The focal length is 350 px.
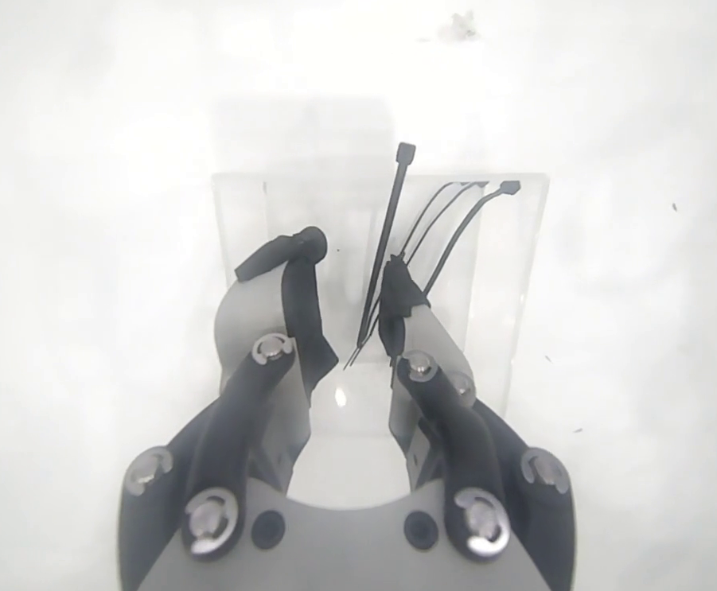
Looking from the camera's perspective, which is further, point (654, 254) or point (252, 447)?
point (654, 254)

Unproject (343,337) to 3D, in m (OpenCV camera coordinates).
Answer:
(-0.007, 0.019, 0.166)

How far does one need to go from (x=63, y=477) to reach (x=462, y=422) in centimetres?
23.7

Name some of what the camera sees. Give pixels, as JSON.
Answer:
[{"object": "clear plastic tray", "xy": [497, 306]}]

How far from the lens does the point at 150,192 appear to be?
0.141 m

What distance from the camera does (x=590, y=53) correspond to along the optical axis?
12.0 cm

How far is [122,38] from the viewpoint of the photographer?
12.0 centimetres

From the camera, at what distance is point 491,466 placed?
72mm

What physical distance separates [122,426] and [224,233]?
0.124m

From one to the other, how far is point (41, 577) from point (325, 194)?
312mm

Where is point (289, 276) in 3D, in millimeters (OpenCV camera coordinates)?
(-24, -7, 121)

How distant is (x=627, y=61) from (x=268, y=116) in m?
0.128

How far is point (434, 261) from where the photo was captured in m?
0.150

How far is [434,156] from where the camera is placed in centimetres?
13.4

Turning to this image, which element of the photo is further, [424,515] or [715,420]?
[715,420]

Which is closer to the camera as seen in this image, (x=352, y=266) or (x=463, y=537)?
(x=463, y=537)

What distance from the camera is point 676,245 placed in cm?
14.7

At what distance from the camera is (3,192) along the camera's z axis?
141 millimetres
